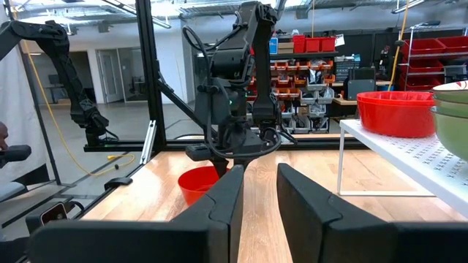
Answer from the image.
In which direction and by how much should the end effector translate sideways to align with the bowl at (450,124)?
right: 177 millimetres

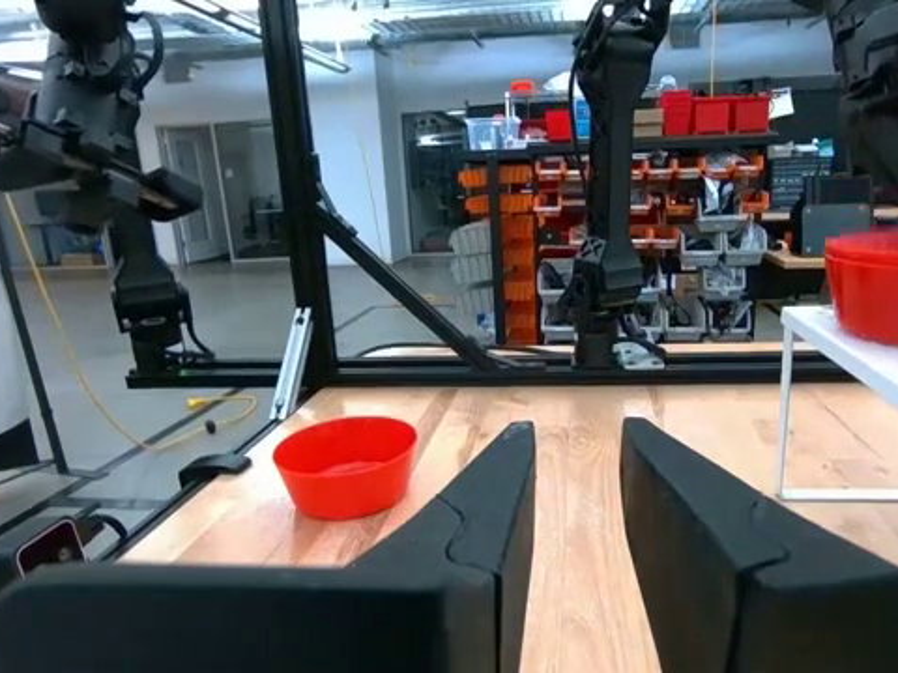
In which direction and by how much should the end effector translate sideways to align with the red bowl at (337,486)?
left: 144 millimetres

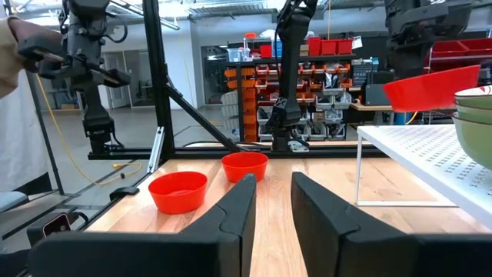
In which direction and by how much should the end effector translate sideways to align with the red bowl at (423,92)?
right: 236 millimetres

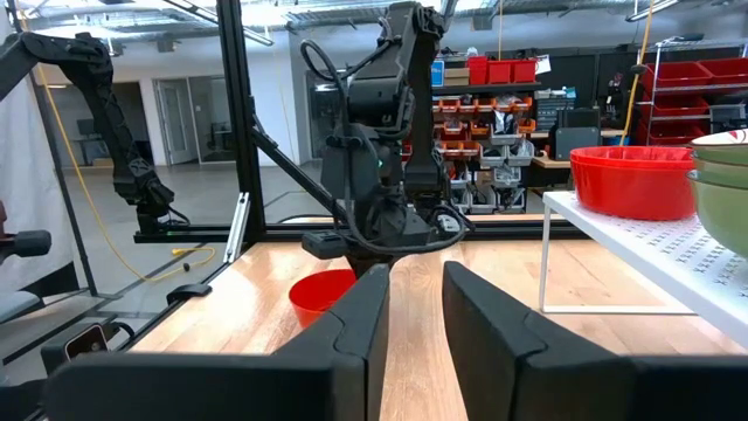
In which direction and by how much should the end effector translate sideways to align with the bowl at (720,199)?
right: 177 millimetres

